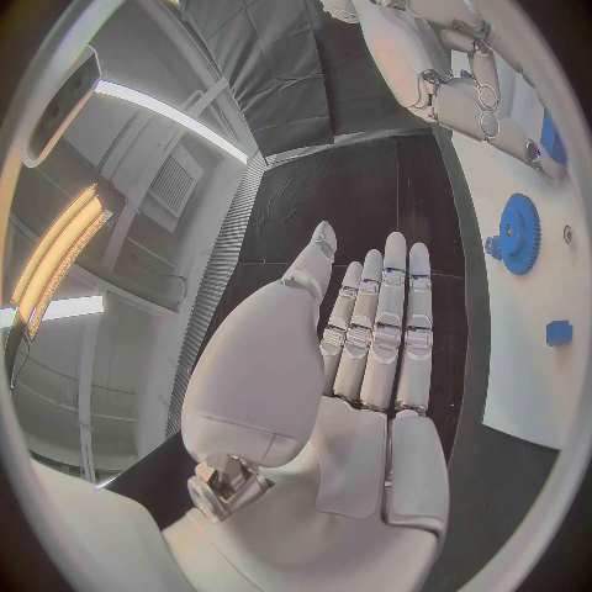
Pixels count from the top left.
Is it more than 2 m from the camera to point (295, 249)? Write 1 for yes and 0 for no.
0

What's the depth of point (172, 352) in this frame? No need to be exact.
1.4 m

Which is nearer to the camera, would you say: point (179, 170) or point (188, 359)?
Point (188, 359)

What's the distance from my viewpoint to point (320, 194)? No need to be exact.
1.0 m

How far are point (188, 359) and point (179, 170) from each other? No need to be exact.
1.7 m

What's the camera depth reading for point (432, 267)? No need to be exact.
0.5 m

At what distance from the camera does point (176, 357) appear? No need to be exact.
1.4 m

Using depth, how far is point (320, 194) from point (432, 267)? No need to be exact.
0.7 m

